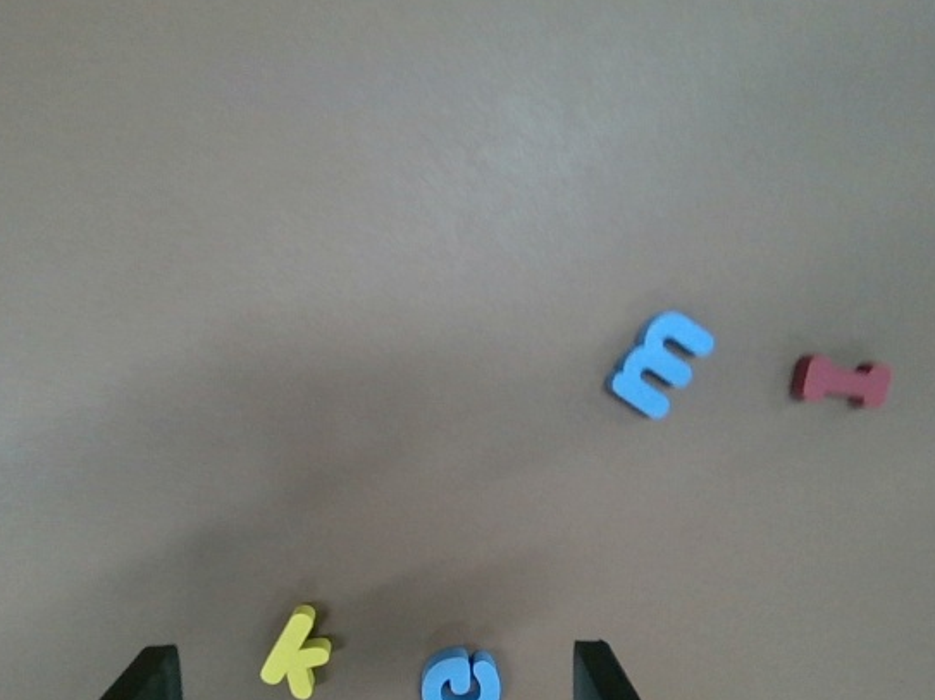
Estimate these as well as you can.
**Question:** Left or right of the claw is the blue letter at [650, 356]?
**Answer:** right

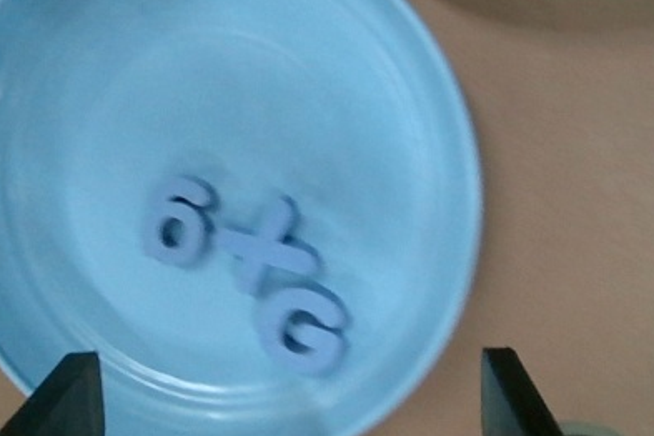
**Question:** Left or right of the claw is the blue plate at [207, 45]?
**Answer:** left

